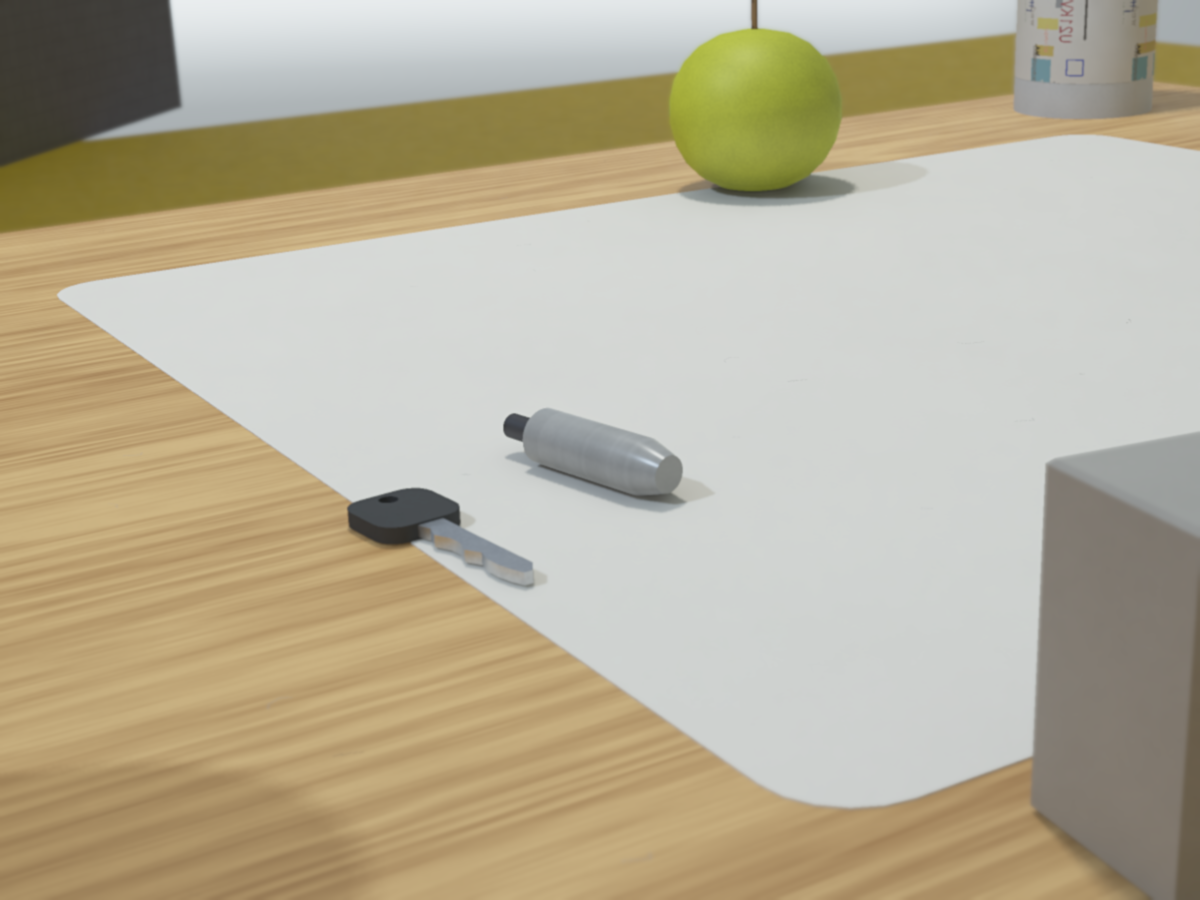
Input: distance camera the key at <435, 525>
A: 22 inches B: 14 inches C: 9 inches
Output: B
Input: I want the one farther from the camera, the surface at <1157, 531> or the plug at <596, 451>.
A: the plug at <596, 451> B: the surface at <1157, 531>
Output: A
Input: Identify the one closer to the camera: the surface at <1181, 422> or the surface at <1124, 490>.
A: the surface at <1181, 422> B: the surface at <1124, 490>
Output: B
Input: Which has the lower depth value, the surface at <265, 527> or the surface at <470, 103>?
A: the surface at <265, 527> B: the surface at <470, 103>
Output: A
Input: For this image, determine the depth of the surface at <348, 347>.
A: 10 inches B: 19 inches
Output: B
